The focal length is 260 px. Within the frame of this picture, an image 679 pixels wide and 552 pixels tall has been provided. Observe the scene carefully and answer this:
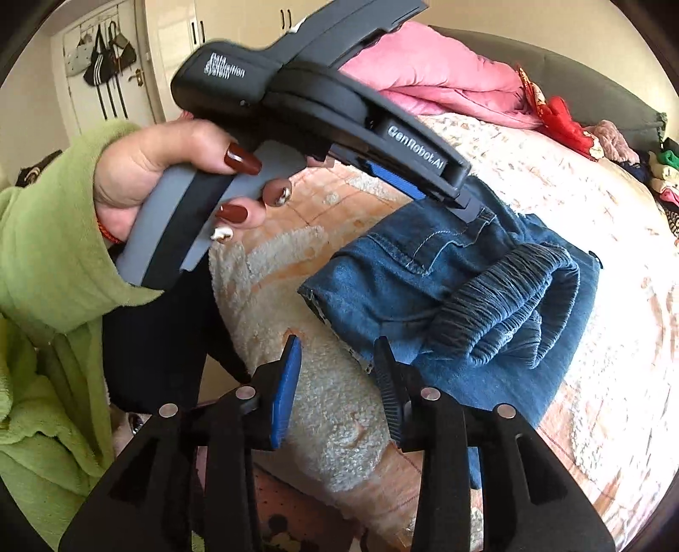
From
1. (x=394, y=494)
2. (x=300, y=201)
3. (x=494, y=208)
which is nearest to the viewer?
(x=394, y=494)

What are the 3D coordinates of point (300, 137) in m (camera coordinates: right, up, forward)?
(-0.013, 0.053, 0.087)

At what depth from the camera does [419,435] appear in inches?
2.47

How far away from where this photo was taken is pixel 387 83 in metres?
0.483

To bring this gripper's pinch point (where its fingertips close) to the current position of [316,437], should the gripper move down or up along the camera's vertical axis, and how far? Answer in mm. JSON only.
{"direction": "down", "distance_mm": 80}

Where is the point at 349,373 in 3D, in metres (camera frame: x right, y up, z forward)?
(0.009, -0.065, 0.174)

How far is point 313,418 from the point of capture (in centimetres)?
17.2

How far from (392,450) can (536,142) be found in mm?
908

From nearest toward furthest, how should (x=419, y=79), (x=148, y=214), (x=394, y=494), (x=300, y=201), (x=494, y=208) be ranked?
(x=148, y=214), (x=394, y=494), (x=494, y=208), (x=300, y=201), (x=419, y=79)

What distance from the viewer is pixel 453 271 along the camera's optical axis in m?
0.151

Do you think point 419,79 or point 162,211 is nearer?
point 162,211

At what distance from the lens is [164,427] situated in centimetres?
5.6

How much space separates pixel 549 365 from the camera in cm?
12.6

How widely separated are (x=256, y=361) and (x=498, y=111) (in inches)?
38.18

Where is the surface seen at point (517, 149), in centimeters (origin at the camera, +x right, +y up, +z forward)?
(40.9, 29.4, 42.8)

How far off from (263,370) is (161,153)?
9.3 cm

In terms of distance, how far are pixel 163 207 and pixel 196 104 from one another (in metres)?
0.051

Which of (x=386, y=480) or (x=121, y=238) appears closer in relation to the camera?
(x=121, y=238)

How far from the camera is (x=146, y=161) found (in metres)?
0.075

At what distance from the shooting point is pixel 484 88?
1.929ft

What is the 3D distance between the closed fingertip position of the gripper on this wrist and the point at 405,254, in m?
0.074

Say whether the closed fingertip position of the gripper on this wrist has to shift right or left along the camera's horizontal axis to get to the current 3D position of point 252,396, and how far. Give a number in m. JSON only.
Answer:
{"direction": "left", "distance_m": 0.028}

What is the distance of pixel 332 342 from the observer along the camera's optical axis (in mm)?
189

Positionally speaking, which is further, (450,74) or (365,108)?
(450,74)

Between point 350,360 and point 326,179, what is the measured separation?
0.742 ft

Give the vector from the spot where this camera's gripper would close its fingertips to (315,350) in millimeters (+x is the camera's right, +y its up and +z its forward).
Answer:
(-17, -17, 62)

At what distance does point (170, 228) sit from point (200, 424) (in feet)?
0.290
